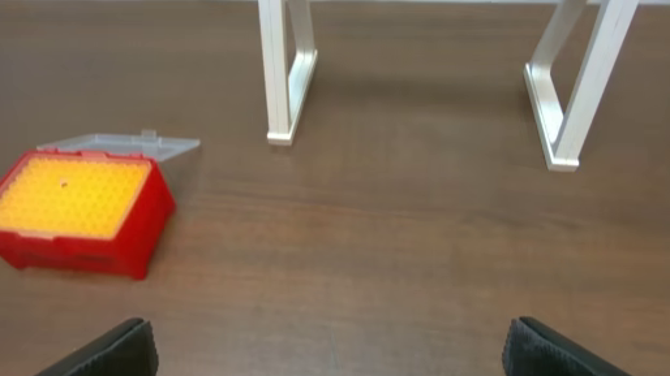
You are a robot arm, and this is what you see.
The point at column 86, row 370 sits 3 inches from the camera.
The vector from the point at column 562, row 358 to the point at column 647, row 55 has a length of 25 inches.
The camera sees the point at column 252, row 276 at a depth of 14 inches.
